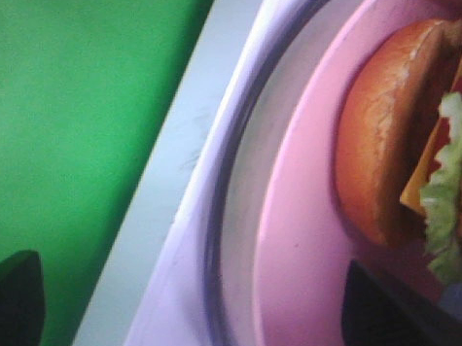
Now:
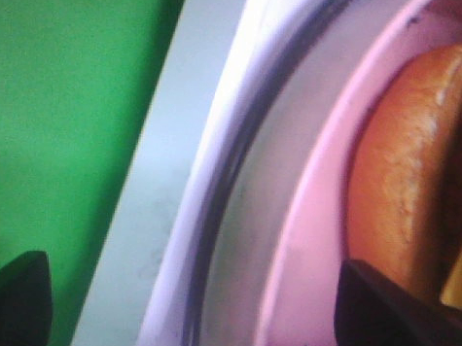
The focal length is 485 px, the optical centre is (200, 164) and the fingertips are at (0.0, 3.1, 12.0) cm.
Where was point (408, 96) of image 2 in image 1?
[390, 53]
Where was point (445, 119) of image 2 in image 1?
[416, 70]
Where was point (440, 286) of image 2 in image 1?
[400, 191]
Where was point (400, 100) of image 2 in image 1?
[383, 56]
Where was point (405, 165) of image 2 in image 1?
[382, 101]
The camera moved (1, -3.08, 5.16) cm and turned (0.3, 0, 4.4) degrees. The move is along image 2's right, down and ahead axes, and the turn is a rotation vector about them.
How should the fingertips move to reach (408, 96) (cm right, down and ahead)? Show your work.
Match in image 1: (390, 53)
Lens distortion: small
Without the rotation = (390, 53) rotated by (-0.3, 0, -4.4) degrees = (381, 41)
Parallax in y = 41 − 96 = -55 px
Pixels from centre = 41 − 164 = -123 px
Depth = (focal length × move down − pixels from centre × move ahead) ÷ parallax = (485 × (-3.08) − (-123) × 5.16) ÷ (-55) = (-1493.8 − (-634.68)) ÷ (-55) = -859.12 ÷ (-55) = 15.6 cm
Right of the camera = (x − centre x) × depth ÷ focal length = (408 − 200) × 15.6 ÷ 485 = 6.7 cm
Down from the camera = (y − centre y) × depth ÷ focal length = (96 − 164) × 15.6 ÷ 485 = -2.2 cm
From the fingertips = (right, down, depth) − fingertips = (6.7, -2.2, 15.6) − (0.0, 3.1, 12.0) = (6.7, -5.3, 3.6) cm
Between the fingers? no
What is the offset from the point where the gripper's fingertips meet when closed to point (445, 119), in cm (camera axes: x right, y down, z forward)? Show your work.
Match in image 1: (416, 70)
Lens distortion: small
Without the rotation = (416, 70) rotated by (-0.3, 0, -4.4) degrees = (408, 56)
Parallax in y = 56 − 119 = -63 px
Pixels from centre = 56 − 164 = -108 px
Depth = (focal length × move down − pixels from centre × move ahead) ÷ parallax = (485 × (-3.08) − (-108) × 5.16) ÷ (-63) = (-1493.8 − (-557.28)) ÷ (-63) = -936.52 ÷ (-63) = 14.9 cm
Right of the camera = (x − centre x) × depth ÷ focal length = (445 − 200) × 14.9 ÷ 485 = 7.5 cm
Down from the camera = (y − centre y) × depth ÷ focal length = (119 − 164) × 14.9 ÷ 485 = -1.4 cm
From the fingertips = (right, down, depth) − fingertips = (7.5, -1.4, 14.9) − (0.0, 3.1, 12.0) = (7.5, -4.5, 2.9) cm
Between the fingers? no
